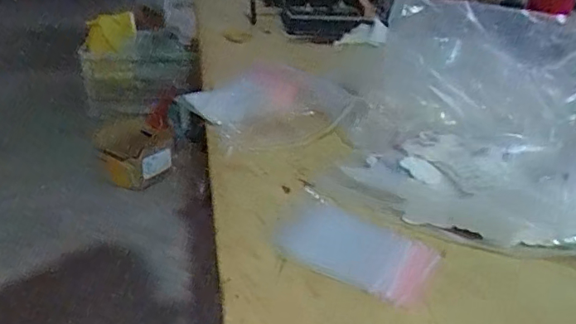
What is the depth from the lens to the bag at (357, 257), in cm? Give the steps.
Opposite edges: (284, 221), (426, 283)
Real size across the view: about 13.3 cm
Apparent size = sqrt((426 - 284)^2 + (283 - 221)^2) = 155 px
Focal length: about 480 px
Distance from the camera = focal length * real size / apparent size = 480 * 13.3 / 155 = 41.2 cm
